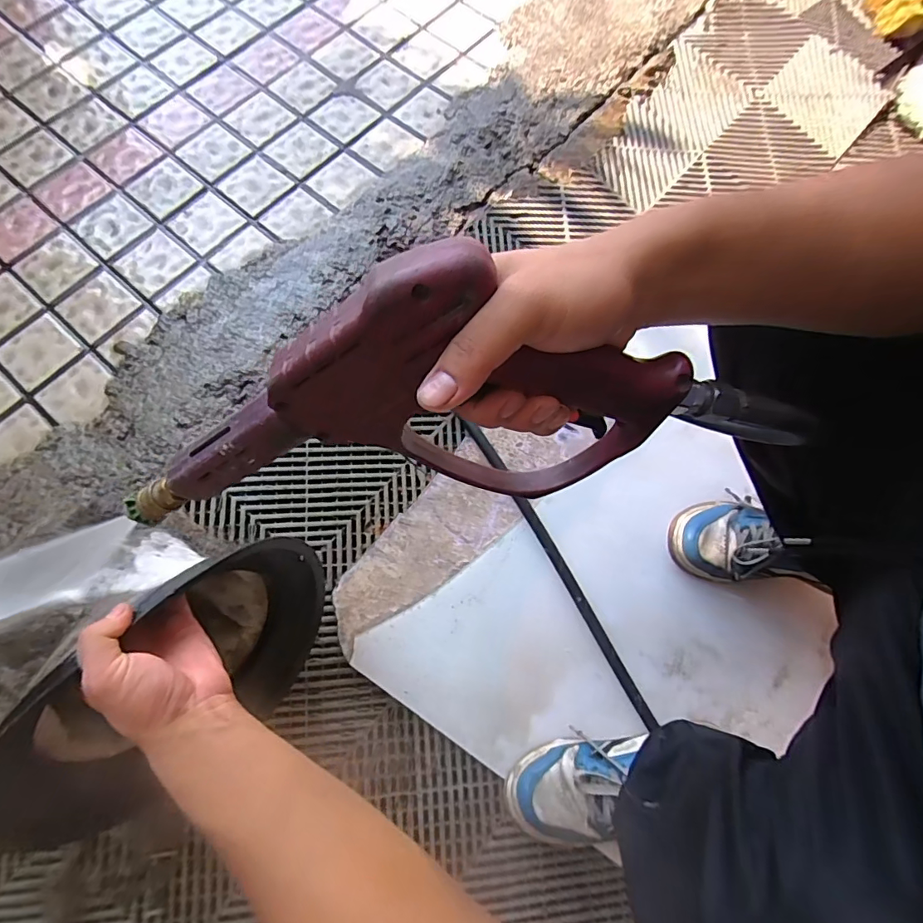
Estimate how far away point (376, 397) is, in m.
0.24
